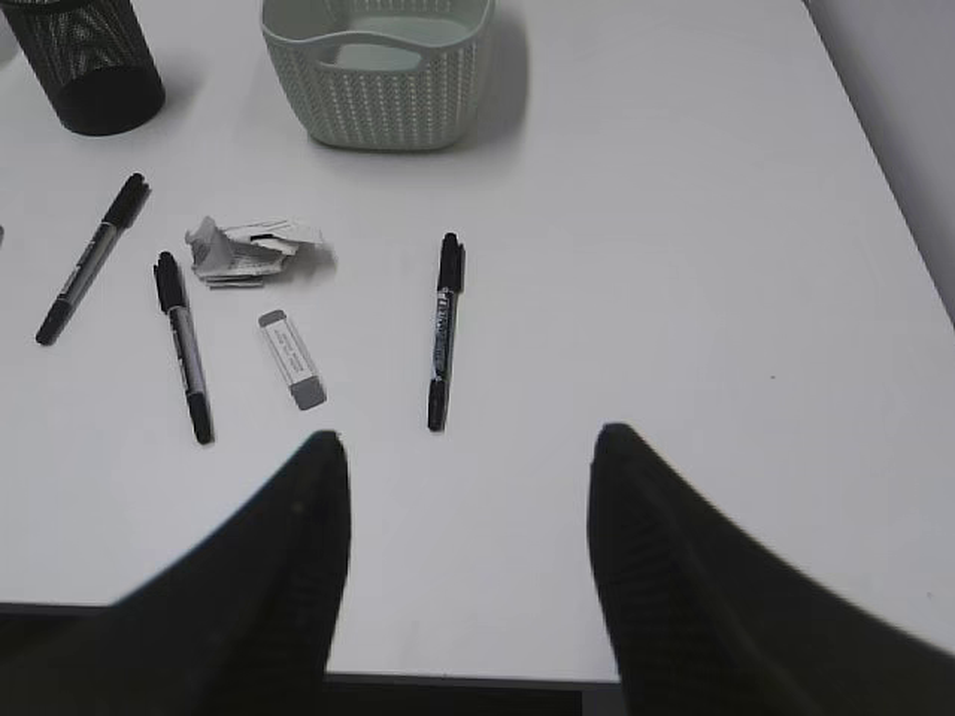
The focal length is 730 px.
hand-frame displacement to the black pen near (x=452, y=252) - 0.7 cm to the left, 6.8 cm down, 32.7 cm forward.
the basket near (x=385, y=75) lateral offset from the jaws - 4.7 cm to the left.
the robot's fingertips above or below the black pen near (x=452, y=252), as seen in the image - Below.
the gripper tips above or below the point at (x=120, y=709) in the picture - Above.
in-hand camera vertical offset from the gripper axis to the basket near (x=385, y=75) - 2.9 cm up.
